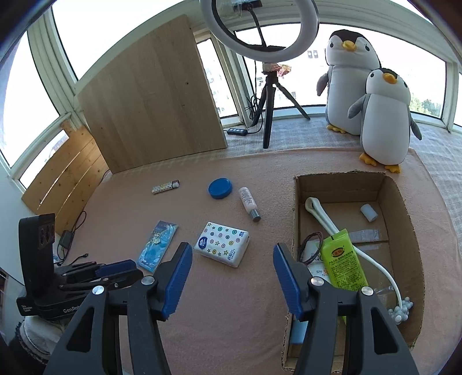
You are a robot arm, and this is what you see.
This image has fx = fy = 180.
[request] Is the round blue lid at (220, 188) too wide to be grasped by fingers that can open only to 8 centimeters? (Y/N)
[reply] N
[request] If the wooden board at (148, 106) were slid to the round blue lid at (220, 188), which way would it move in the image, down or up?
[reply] down
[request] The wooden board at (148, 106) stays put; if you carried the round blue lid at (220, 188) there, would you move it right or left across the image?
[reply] left
